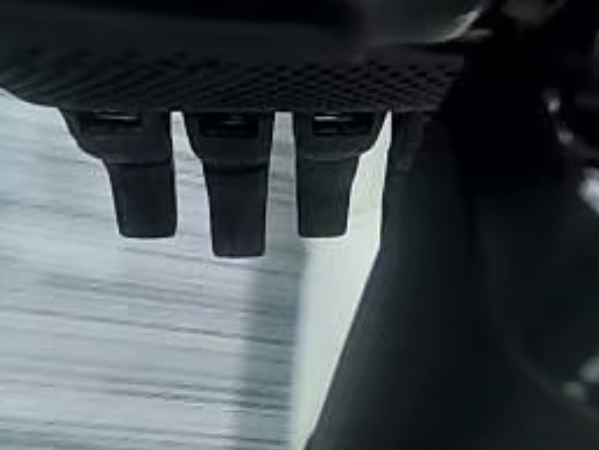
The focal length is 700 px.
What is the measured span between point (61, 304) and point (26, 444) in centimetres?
11.7

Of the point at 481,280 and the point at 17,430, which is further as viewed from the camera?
the point at 17,430

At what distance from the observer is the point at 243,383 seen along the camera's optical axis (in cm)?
65.2

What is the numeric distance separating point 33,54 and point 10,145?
0.632 metres

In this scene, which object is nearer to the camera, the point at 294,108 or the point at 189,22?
the point at 189,22

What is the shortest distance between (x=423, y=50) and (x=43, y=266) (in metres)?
0.617

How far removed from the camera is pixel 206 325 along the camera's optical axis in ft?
2.156

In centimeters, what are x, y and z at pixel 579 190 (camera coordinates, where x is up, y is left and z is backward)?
(0.3, -2.4, -5.9)

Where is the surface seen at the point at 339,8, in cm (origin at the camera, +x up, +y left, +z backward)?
(2.0, -0.4, -6.4)

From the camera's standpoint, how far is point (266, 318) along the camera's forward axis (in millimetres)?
671

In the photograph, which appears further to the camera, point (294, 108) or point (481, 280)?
point (294, 108)

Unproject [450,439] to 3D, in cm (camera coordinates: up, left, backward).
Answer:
(-2.1, -1.5, -7.0)

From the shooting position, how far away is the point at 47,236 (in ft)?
2.116

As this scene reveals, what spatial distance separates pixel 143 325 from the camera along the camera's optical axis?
0.645 metres

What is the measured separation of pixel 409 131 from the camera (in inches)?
4.05

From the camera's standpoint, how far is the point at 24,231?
642mm

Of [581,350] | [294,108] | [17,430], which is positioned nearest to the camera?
[581,350]

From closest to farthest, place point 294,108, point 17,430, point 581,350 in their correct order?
point 581,350 → point 294,108 → point 17,430

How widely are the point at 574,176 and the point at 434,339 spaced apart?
21 millimetres

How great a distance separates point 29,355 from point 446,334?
2.000 feet

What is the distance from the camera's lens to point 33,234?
2.109 feet

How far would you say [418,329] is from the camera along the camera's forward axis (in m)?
0.072
